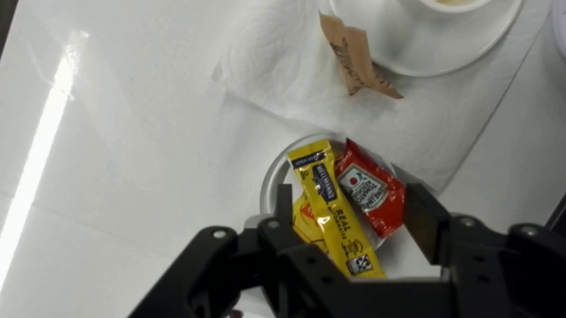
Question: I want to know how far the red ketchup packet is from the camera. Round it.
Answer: 22 cm.

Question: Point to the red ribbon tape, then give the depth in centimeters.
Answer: The camera can't see the red ribbon tape from here.

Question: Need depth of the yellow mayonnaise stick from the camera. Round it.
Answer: 21 cm.

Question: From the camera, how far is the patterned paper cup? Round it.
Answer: I don't see the patterned paper cup anywhere in the frame.

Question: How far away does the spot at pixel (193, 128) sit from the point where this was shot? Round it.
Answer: 23 cm.

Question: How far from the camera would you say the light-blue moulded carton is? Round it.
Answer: I can't spot any light-blue moulded carton.

